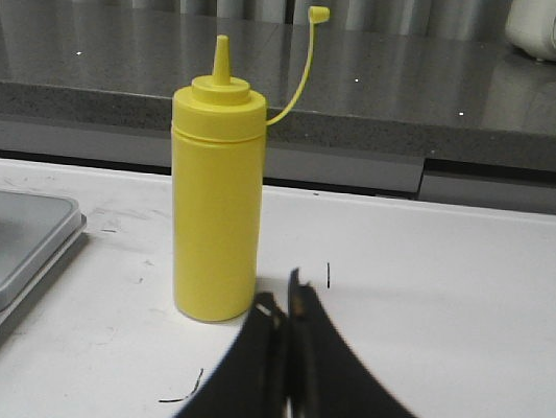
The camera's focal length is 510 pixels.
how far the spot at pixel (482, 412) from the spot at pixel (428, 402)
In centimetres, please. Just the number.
3.4
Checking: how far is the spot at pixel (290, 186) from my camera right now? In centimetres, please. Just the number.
61.6
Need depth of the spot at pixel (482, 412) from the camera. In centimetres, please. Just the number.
33.7
